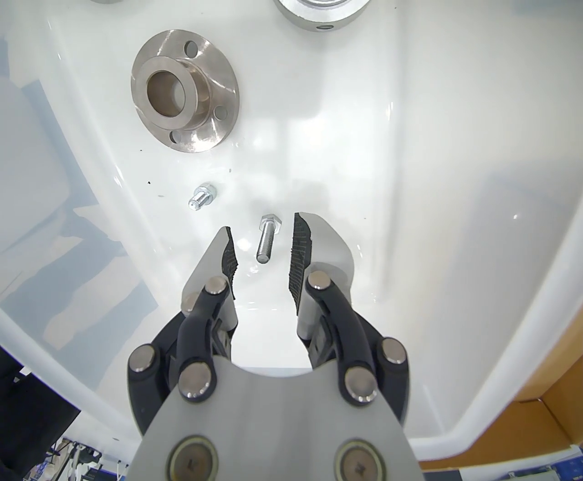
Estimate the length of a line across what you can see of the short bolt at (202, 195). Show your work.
Actual size ≈ 2.1 cm
Opposite edges: (190, 208), (213, 185)
Apparent size = √((213 − 190)² + (208 − 185)²) = 33 px
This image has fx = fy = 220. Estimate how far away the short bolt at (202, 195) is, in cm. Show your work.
Distance from the camera = focal length × actual size / apparent size = 220 × 2.1 / 33 = 14.0 cm
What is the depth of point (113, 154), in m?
0.138
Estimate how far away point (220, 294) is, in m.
0.083
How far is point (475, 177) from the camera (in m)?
0.123
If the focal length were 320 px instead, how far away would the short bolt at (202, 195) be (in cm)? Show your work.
Distance from the camera = focal length × actual size / apparent size = 320 × 2.1 / 33 = 20.4 cm
